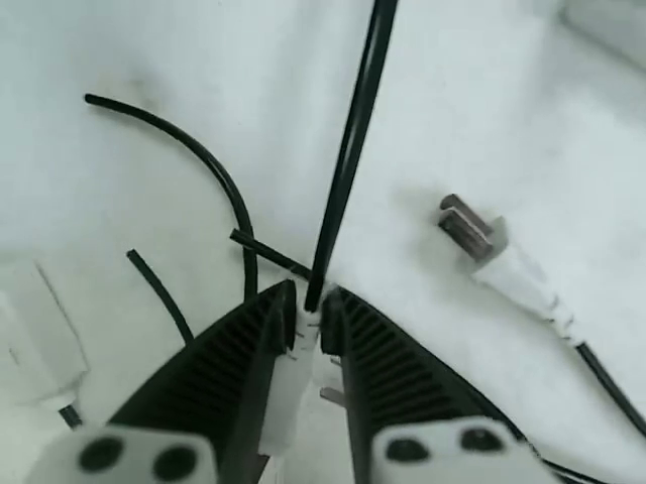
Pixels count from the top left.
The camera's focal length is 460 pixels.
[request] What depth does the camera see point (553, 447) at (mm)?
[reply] ~148 millimetres
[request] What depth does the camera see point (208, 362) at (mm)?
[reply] ~96 millimetres
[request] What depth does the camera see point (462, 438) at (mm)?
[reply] ~74 millimetres
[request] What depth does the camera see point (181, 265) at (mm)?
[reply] ~167 millimetres
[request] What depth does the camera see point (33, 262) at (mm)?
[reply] ~180 millimetres
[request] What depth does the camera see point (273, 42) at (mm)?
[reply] ~147 millimetres
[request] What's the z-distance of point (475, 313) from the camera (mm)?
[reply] ~147 millimetres
